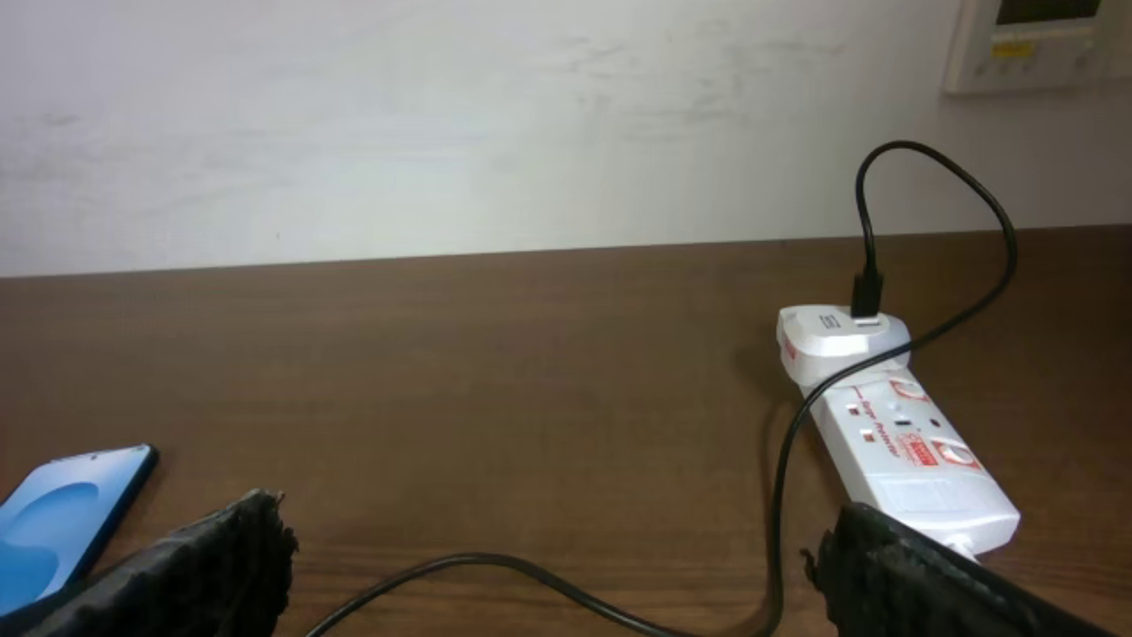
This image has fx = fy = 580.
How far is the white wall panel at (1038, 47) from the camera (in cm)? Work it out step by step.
Physical size: about 11.6 cm
Endpoints: (952, 47), (1093, 47)
Size in pixels = 1093 - 952 = 141 px
Depth = focal length * physical size / size in pixels = 580 * 11.6 / 141 = 47.7 cm
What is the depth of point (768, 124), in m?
0.56
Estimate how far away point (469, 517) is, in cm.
31.9
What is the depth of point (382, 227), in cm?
63.2
